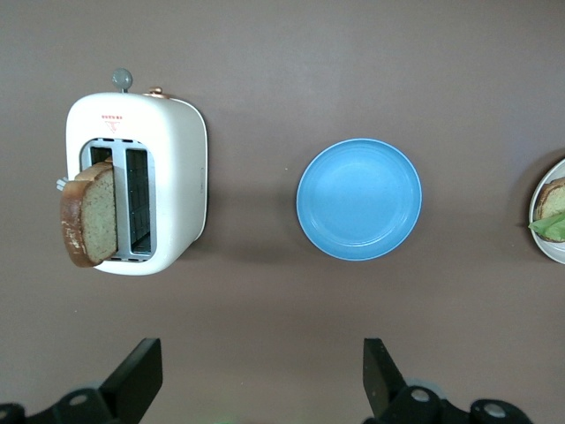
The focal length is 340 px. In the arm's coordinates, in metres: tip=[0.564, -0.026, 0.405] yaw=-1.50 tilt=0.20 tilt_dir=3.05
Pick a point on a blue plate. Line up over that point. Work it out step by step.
Blue plate: at (359, 189)
Where the gripper would land: (286, 183)
Offset right in the picture ≈ 0.119 m
Offset up in the picture ≈ -0.010 m
Picture right, in the arm's axes = (cos(yaw), sin(yaw)) = (cos(-1.50), sin(-1.50)) = (0.071, -0.997)
Picture up, in the arm's axes = (-sin(yaw), cos(yaw)) = (0.997, 0.071)
Move = offset right × picture right + offset up × picture up = 0.119 × (0.071, -0.997) + (-0.010) × (0.997, 0.071) = (-0.002, -0.119) m
New position = tip + move = (0.564, -0.026) + (-0.002, -0.119) = (0.562, -0.145) m
Length of the move = √((-0.002)² + (-0.119)²) = 0.119 m
Already lined up (within 0.02 m)? 0.119 ≥ 0.02, so no
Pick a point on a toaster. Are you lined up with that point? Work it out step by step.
Toaster: at (152, 132)
Where the gripper would land: (286, 183)
Offset right in the picture ≈ -0.147 m
Offset up in the picture ≈ 0.091 m
Picture right, in the arm's axes = (cos(yaw), sin(yaw)) = (cos(-1.50), sin(-1.50)) = (0.071, -0.997)
Picture up, in the arm's axes = (-sin(yaw), cos(yaw)) = (0.997, 0.071)
Move = offset right × picture right + offset up × picture up = -0.147 × (0.071, -0.997) + 0.091 × (0.997, 0.071) = (0.080, 0.153) m
New position = tip + move = (0.564, -0.026) + (0.080, 0.153) = (0.644, 0.127) m
Length of the move = √(0.080² + 0.153²) = 0.173 m
Lined up (within 0.02 m)? 0.173 ≥ 0.02, so no
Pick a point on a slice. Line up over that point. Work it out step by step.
Slice: at (89, 199)
Where the gripper would land: (286, 183)
Offset right in the picture ≈ -0.200 m
Offset up in the picture ≈ 0.027 m, after correcting for the viewing angle (in raw pixels, the point is below the landing spot)
Picture right, in the arm's axes = (cos(yaw), sin(yaw)) = (cos(-1.50), sin(-1.50)) = (0.071, -0.997)
Picture up, in the arm's axes = (-sin(yaw), cos(yaw)) = (0.997, 0.071)
Move = offset right × picture right + offset up × picture up = -0.200 × (0.071, -0.997) + 0.027 × (0.997, 0.071) = (0.013, 0.201) m
New position = tip + move = (0.564, -0.026) + (0.013, 0.201) = (0.577, 0.175) m
Length of the move = √(0.013² + 0.201²) = 0.201 m
Already lined up (within 0.02 m)? 0.201 ≥ 0.02, so no
